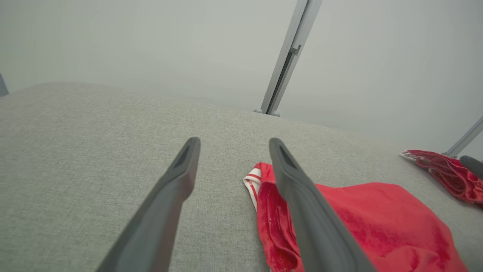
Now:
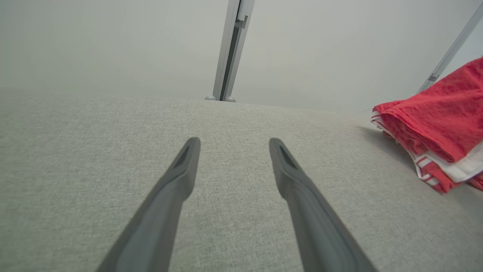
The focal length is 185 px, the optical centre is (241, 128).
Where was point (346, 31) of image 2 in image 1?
[394, 62]
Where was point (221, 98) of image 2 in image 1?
[267, 112]
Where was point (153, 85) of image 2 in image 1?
[215, 95]
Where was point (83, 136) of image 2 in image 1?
[190, 129]
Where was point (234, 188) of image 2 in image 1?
hidden
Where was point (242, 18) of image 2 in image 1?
[296, 46]
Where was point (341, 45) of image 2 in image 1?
[388, 74]
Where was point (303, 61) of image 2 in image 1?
[348, 86]
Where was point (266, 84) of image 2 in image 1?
[310, 103]
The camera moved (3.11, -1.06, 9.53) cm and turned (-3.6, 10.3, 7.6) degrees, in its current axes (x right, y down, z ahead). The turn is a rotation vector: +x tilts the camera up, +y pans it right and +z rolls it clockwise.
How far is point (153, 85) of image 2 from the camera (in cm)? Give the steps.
Same point in image 1: (215, 95)
Lens distortion: small
Corrected for the turn = (215, 95) rotated by (3.6, -10.3, -7.6) degrees = (174, 87)
Disparity in x = 174 - 153 = 21 px
Pixels from centre = 174 - 241 = -67 px
Depth = (focal length * move right - pixels from centre * move ahead) / disparity = (185 * 3.11 - (-67) * 9.53) / 21 = (575.35 - (-638.51)) / 21 = 1213.86 / 21 = 57.8 cm
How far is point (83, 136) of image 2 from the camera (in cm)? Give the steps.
Same point in image 1: (190, 129)
Lens distortion: too large to triangulate
Depth: about 19.4 cm
